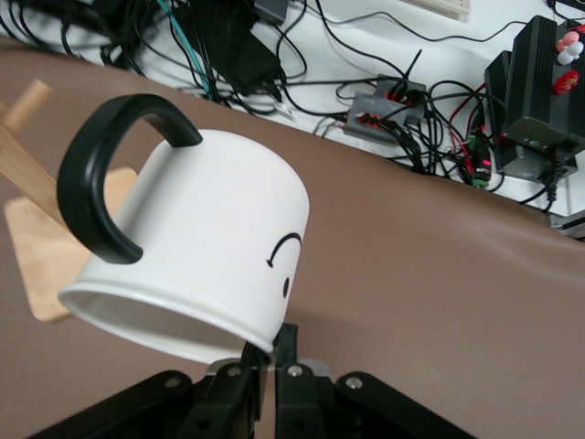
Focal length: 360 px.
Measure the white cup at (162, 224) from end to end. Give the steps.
True span ≈ 9.0 cm
Edges: (57, 188), (295, 271)
Span in pixels = √((295 − 57)² + (271 − 188)²) = 252 px
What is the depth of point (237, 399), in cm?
10.2
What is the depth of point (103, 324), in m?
0.163
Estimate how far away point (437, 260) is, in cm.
54.2
